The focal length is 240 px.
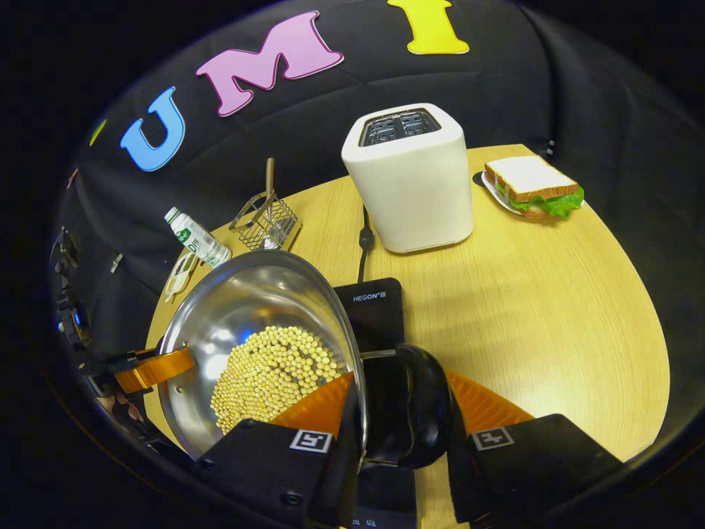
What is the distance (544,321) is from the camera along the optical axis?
17.3 centimetres

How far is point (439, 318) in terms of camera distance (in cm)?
23.2

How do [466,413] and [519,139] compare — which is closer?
[466,413]

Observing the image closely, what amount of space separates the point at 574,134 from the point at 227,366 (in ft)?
3.359

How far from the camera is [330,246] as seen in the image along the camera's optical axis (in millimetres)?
392

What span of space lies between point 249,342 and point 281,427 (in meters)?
0.196

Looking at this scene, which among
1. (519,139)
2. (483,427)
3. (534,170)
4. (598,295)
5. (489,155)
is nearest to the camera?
(483,427)

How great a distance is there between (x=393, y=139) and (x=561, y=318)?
272 millimetres

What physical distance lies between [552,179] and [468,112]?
0.433 metres

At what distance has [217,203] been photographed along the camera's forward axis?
722 mm

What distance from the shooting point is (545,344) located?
159mm

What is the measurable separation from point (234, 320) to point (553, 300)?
1.171 feet

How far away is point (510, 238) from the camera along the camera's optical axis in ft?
0.830

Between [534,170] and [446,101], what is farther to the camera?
[446,101]

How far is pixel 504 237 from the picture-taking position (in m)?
0.258

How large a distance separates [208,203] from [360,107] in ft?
2.002

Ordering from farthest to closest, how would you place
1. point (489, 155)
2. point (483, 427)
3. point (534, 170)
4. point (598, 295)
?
point (489, 155) > point (534, 170) > point (598, 295) > point (483, 427)

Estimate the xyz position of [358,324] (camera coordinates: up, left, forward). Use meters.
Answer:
(-0.063, -0.004, 0.216)

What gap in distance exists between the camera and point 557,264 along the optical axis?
200mm

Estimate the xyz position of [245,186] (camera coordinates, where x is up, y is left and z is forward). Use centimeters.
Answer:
(28.7, 36.9, 69.5)

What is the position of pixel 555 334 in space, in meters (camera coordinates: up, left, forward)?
(-0.080, -0.195, 0.158)

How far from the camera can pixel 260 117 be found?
51.8cm
